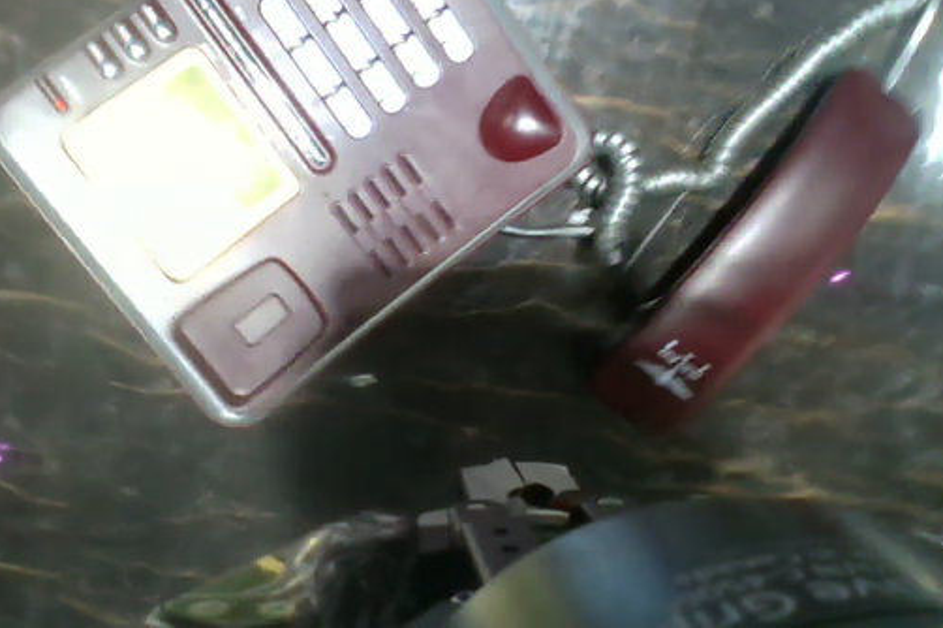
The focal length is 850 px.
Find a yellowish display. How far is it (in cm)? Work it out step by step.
Pixel: (170, 149)
Endpoints: (125, 90), (236, 242)
Apparent span = √((236 − 125)² + (242 − 90)²) = 188 px
Actual span ≈ 7.5 cm
Depth = focal length × actual span ÷ apparent span = 850 × 7.5 ÷ 188 = 33.9 cm
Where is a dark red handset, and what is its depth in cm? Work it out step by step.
Pixel: (765, 254)
Endpoints: (623, 416), (897, 103)
Apparent span = √((897 − 623)² + (416 − 103)²) = 416 px
Actual span ≈ 18.4 cm
Depth = focal length × actual span ÷ apparent span = 850 × 18.4 ÷ 416 = 37.6 cm
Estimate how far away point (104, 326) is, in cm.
42.7
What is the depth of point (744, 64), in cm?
39.6
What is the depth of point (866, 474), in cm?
43.0
